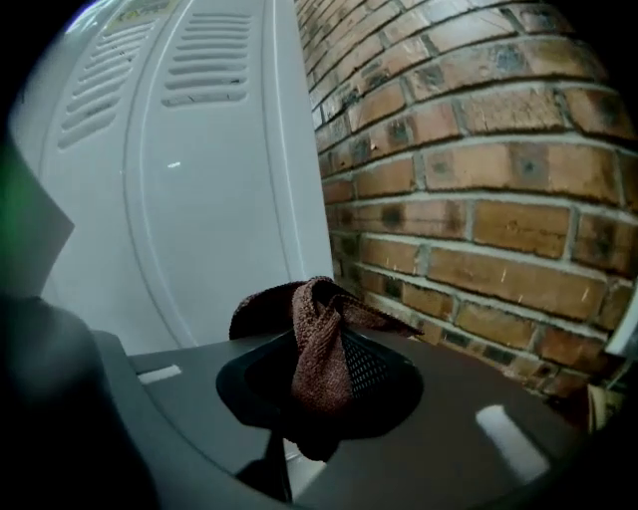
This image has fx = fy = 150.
Query: Give me the range from the camera to the spot at pixel (342, 185). (Unit: cm) Roughly is fine.
Result: 29
Query: Give me the range from the camera to the spot at pixel (349, 244). (Unit: cm) Roughly is fine.
Result: 32
Query: Give me the range from the camera to the spot at pixel (420, 313). (Unit: cm) Roughly is fine.
Result: 21
Query: Give me the range from the camera to the spot at pixel (442, 158). (Unit: cm) Roughly is fine.
Result: 13
